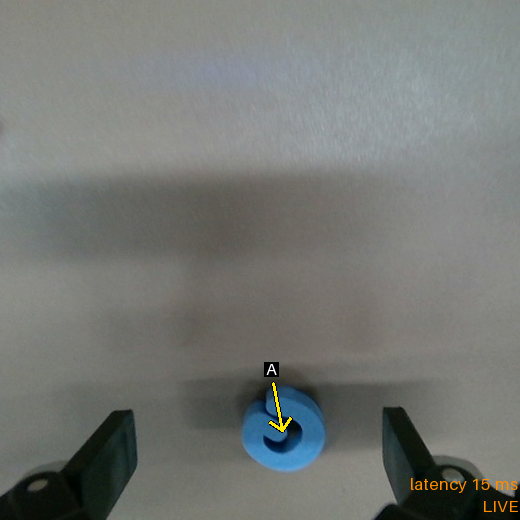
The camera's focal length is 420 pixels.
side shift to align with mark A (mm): right: 9
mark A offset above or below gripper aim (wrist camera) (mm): down: 4
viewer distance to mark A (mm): 160
